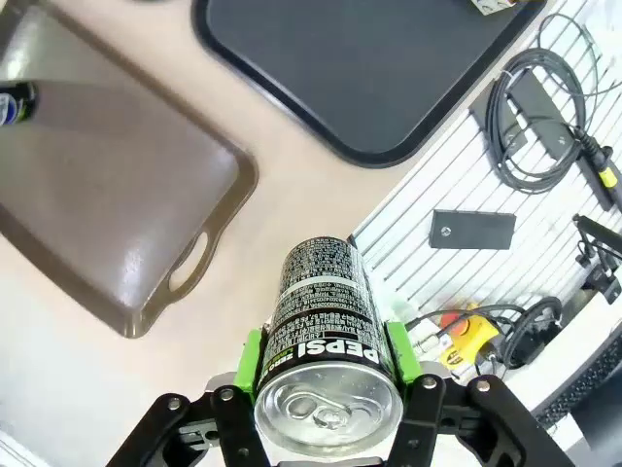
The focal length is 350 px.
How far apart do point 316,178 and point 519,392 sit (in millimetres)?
676

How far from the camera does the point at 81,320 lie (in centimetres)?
41.5

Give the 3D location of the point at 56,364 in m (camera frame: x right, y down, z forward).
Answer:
(-0.429, 0.213, 0.457)

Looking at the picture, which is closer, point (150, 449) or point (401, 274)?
point (150, 449)

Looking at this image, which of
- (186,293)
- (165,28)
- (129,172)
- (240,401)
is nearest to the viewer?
(240,401)

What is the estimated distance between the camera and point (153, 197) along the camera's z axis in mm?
348

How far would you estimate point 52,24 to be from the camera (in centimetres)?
26.0

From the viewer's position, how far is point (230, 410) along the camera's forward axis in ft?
0.31

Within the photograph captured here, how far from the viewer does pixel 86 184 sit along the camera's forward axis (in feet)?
1.11

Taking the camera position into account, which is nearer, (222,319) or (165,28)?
(165,28)

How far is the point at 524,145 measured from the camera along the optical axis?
1.543ft

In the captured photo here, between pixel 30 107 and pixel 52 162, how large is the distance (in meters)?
0.07

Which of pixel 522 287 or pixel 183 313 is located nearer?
pixel 183 313

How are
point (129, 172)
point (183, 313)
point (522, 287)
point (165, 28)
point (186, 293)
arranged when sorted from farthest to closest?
1. point (522, 287)
2. point (183, 313)
3. point (186, 293)
4. point (129, 172)
5. point (165, 28)

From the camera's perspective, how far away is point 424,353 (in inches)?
24.16

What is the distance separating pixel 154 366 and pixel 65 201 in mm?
258

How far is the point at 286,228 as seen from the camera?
37.2 cm

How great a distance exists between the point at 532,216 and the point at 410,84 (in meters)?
0.39

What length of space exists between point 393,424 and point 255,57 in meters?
0.31

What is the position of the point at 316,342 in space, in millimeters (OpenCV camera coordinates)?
(2, 34, 110)

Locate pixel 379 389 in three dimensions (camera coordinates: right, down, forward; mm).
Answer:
(21, 47, 102)

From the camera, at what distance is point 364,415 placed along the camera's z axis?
105 millimetres

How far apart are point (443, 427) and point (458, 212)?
47.7 cm
